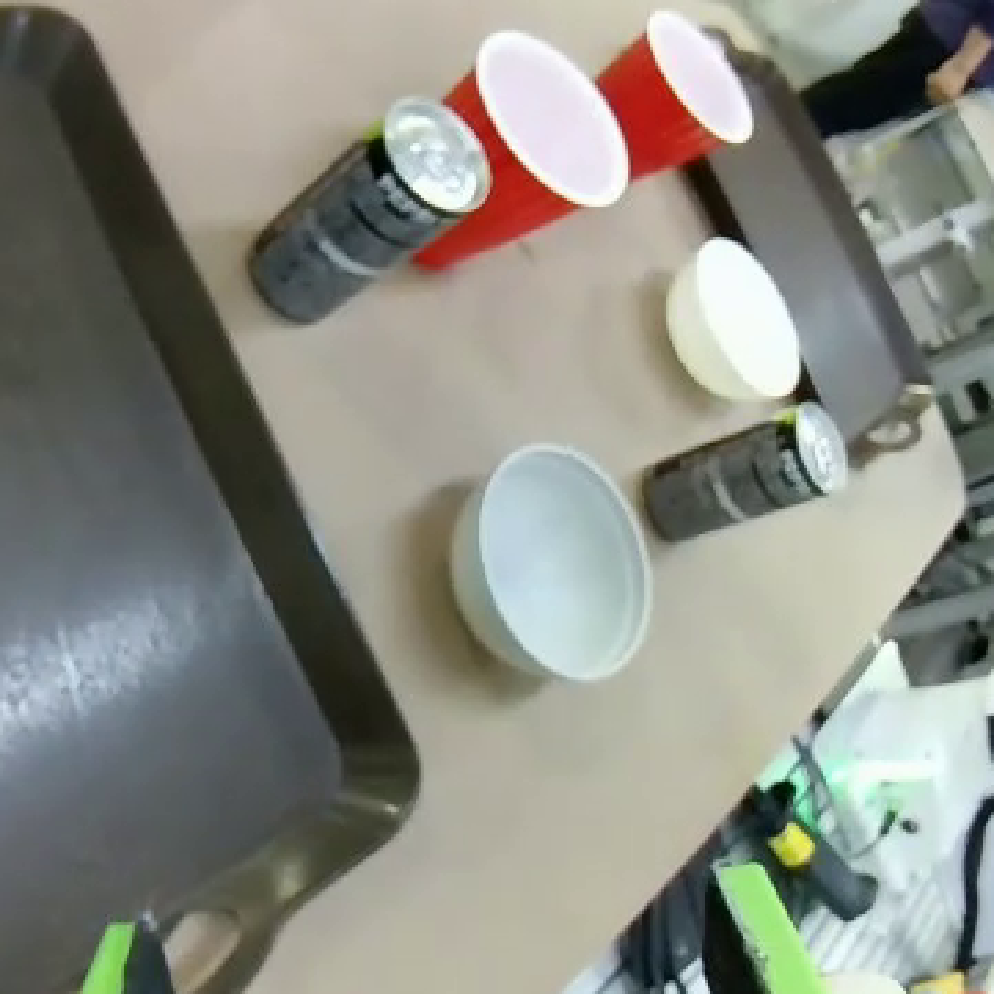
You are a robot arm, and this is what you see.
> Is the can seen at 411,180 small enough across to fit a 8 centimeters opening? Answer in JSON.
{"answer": true}
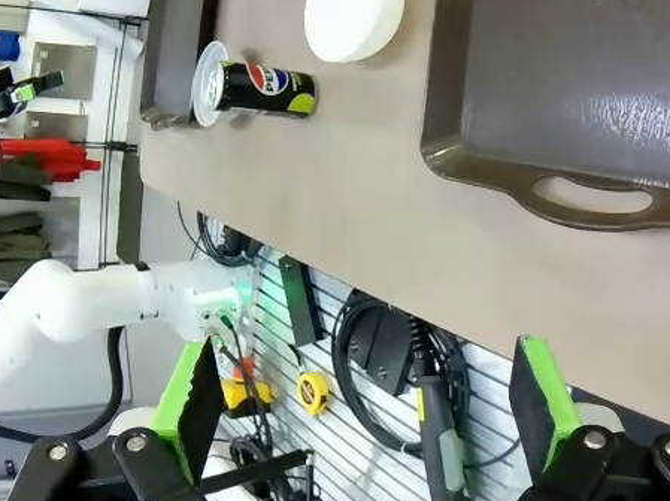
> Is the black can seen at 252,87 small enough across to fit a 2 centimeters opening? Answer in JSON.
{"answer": false}
